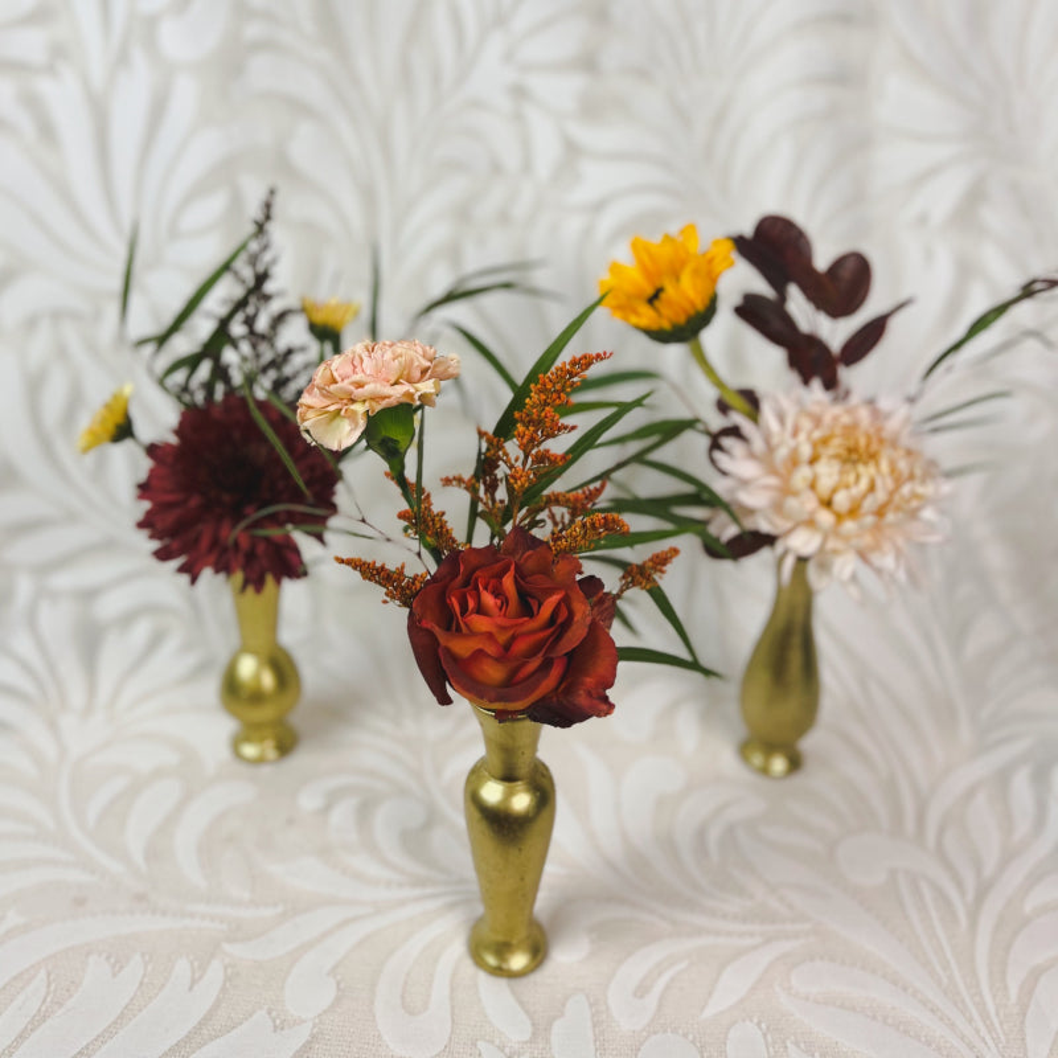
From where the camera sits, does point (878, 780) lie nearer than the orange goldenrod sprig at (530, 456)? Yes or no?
no
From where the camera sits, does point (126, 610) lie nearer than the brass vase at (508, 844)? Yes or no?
no
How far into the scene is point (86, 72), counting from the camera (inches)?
35.7 in
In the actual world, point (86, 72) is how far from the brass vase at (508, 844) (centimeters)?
49.6 cm
